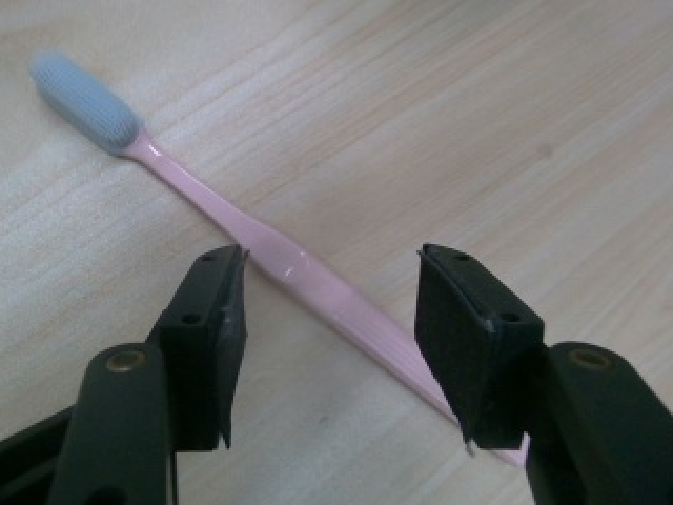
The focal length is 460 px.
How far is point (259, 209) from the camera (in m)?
0.134
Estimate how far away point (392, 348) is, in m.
0.145
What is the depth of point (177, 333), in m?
0.071
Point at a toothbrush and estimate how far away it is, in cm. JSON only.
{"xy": [72, 91], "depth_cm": 11.4}
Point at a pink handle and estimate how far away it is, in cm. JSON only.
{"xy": [280, 257], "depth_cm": 13.6}
